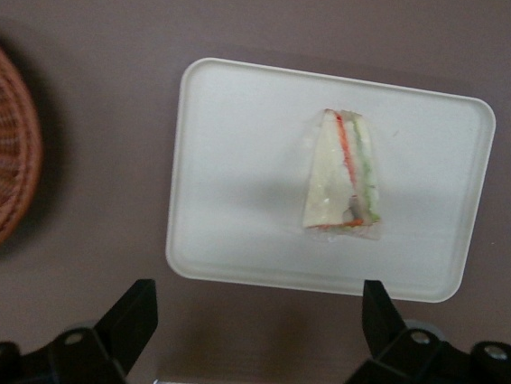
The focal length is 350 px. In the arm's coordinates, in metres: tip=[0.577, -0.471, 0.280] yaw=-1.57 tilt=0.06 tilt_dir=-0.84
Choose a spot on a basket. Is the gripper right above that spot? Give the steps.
Basket: at (13, 154)
Spot straight below the gripper: (268, 187)
Error right in the image ~ -0.286 m
Error up in the image ~ 0.045 m
Image right, in the arm's axes = (cos(yaw), sin(yaw)) = (cos(-1.57), sin(-1.57)) = (0.001, -1.000)
Image up, in the arm's axes = (-sin(yaw), cos(yaw)) = (1.000, 0.001)
Move = error right * image right + error up * image up = -0.286 * (0.001, -1.000) + 0.045 * (1.000, 0.001) = (0.045, 0.286) m
New position = tip + move = (0.577, -0.471) + (0.045, 0.286) = (0.622, -0.185) m
Length of the move = sqrt(0.045**2 + 0.286**2) = 0.290 m
Lined up (within 0.02 m)? 0.290 >= 0.02, so no
